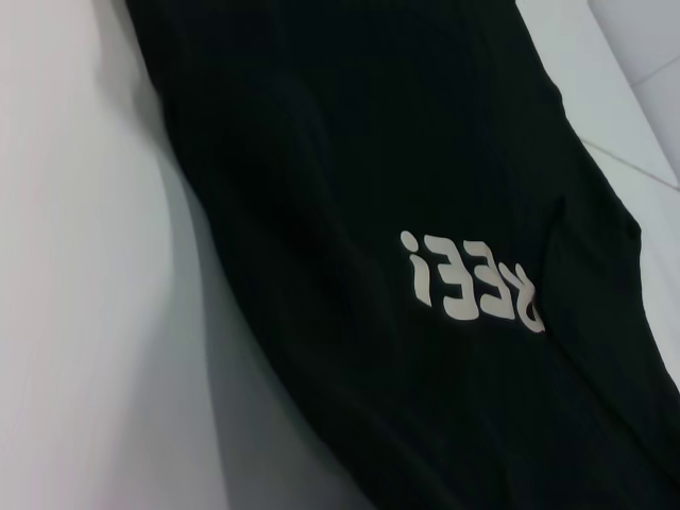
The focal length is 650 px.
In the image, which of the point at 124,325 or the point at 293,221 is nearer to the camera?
the point at 124,325

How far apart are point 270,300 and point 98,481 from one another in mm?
95

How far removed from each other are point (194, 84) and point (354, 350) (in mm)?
136

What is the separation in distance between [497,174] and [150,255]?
12.53 inches

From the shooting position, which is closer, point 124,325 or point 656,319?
point 124,325

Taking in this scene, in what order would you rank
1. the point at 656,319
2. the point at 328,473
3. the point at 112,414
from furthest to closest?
the point at 656,319, the point at 328,473, the point at 112,414

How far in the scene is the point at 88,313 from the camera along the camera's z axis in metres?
0.216

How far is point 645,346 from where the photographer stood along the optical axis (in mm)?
528

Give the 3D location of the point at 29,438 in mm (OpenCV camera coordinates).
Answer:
(-86, 51, 186)

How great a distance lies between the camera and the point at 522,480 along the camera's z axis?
33.0cm

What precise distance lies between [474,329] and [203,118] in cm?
18.9

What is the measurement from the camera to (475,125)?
502 mm

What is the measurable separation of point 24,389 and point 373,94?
0.948ft

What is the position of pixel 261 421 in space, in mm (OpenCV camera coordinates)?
(-27, 61, 245)

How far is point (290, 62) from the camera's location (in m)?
0.357

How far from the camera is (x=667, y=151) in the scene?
37.04 inches

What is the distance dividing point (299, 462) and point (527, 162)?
37.7 centimetres

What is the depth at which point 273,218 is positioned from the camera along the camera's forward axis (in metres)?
0.280

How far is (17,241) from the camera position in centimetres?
21.0

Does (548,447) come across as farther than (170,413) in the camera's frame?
Yes

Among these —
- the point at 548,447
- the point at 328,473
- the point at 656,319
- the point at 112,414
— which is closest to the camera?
the point at 112,414

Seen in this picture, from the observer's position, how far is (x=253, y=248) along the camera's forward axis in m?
0.270

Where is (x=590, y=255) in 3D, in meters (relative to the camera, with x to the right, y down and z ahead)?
(0.212, -0.003, 0.537)
